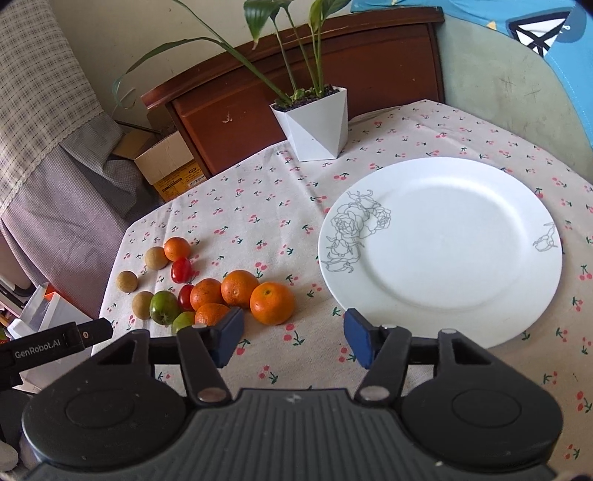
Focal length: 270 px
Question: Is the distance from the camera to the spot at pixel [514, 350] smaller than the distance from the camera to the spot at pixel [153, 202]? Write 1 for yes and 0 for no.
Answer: 1

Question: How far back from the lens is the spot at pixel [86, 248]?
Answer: 455 mm

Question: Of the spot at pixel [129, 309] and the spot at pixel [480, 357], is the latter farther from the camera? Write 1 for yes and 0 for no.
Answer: 0

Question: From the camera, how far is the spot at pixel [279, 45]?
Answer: 296 mm

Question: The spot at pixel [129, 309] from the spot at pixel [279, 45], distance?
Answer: 380 mm

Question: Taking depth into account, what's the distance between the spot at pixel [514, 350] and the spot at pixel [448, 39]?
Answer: 474 mm

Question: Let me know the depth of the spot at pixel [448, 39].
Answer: 309 mm

